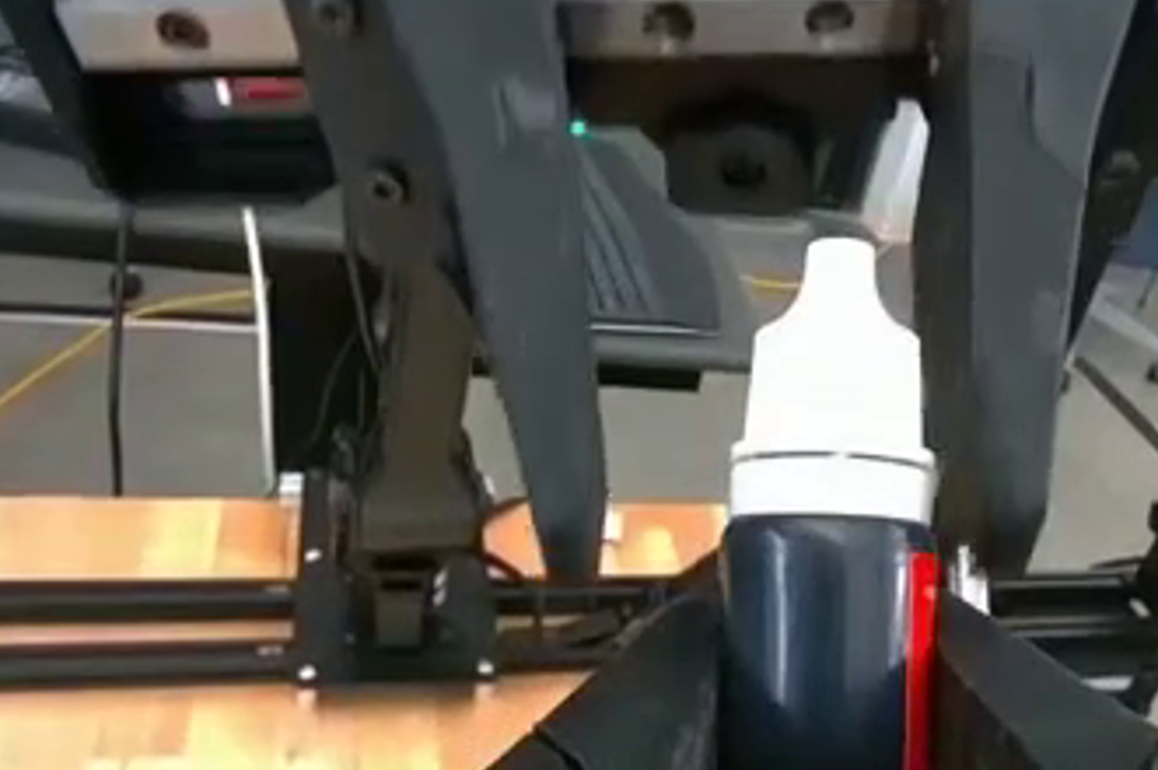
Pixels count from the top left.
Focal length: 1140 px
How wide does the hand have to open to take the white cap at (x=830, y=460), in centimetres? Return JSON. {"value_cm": 1.5}
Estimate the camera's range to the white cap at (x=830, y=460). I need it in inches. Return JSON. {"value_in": 3.8}
